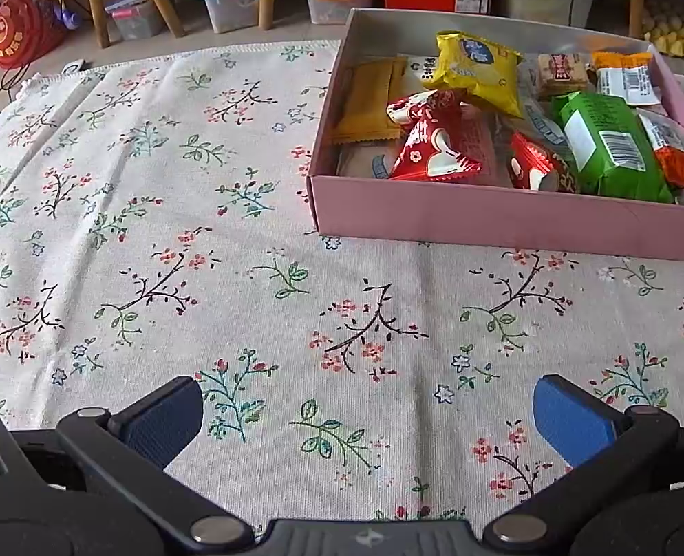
<question>distance from camera to the floral tablecloth at (165, 276)?</question>
<answer>27.9 cm</answer>
<question>Please tell me whether the point at (631, 179) or the point at (263, 31) is farther from the camera.</question>
<answer>the point at (263, 31)</answer>
<question>Is the point at (157, 133) nearer to the camera than the point at (49, 43), or the other way round?</question>
<answer>the point at (157, 133)</answer>
<question>How far into the scene is the point at (625, 414), counting from the camera?</question>
<answer>9.3 cm</answer>
<question>the point at (31, 188) or the point at (221, 344) nearer to camera</question>
<answer>the point at (221, 344)</answer>
<question>Based on this photo, what's the distance between the point at (221, 344) and the floral tablecloth at (165, 276)?</question>
<answer>5.9 cm</answer>
